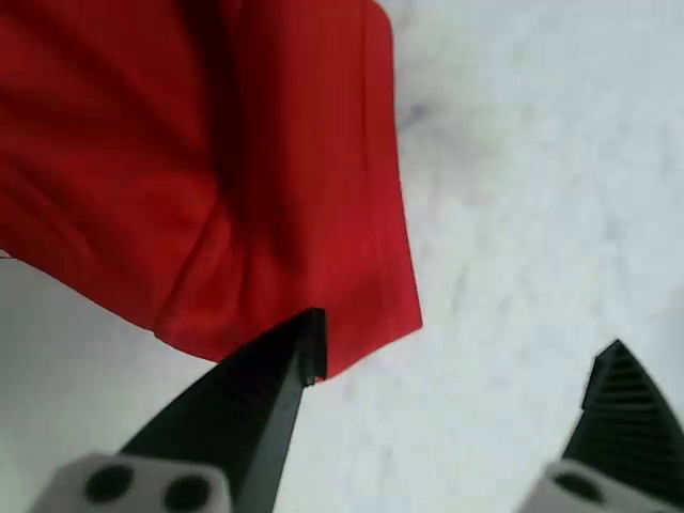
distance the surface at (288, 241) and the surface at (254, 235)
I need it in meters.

0.012

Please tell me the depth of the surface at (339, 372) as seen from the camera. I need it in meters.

0.175

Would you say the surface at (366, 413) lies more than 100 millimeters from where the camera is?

yes

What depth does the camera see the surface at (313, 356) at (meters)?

0.124

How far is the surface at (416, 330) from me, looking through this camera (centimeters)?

17.7

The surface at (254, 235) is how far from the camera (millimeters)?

161

